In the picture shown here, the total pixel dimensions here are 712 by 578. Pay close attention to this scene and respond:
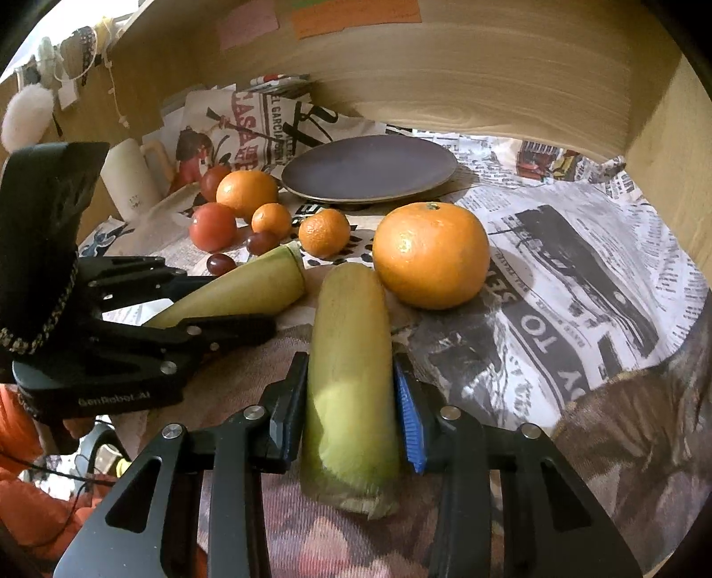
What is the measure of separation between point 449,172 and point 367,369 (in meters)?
0.22

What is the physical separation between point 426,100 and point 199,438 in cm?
43.7

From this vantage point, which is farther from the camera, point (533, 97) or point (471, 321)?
point (533, 97)

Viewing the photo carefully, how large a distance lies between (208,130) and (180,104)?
0.551 feet

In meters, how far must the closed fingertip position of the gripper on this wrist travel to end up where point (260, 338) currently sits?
0.05

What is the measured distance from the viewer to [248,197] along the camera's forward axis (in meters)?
0.23

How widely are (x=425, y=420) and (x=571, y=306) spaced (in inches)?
5.24

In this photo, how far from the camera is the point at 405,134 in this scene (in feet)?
1.17

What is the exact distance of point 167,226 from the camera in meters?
0.27

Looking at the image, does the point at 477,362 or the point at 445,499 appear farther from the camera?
the point at 477,362

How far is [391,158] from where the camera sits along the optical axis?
0.963ft

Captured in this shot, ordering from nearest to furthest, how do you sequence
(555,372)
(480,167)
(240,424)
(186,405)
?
(240,424) → (555,372) → (186,405) → (480,167)

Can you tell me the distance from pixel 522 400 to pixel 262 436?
103 mm

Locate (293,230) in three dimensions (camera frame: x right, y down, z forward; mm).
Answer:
(-48, -56, 230)

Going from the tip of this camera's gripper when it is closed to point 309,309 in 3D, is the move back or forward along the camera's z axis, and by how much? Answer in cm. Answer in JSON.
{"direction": "forward", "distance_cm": 3.0}

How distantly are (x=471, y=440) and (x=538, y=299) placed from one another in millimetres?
121

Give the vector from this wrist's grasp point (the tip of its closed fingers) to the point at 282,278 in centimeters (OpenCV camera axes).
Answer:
(-3.8, -4.5, 2.0)

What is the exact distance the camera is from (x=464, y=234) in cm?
11.9

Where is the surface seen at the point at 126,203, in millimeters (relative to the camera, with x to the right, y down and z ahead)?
(-358, -147, 316)

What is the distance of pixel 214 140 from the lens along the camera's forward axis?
352mm

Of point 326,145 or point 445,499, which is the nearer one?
point 445,499

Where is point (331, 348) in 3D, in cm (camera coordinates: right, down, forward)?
(-0.6, 2.0, 9.9)

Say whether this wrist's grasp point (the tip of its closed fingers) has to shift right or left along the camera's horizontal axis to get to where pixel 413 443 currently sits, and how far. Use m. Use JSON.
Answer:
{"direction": "right", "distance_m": 0.018}

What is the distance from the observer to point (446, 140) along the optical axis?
0.34m

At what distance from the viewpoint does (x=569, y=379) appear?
0.312 ft

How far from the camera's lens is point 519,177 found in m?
0.27

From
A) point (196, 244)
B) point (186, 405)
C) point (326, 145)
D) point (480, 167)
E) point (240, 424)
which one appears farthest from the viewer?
point (326, 145)
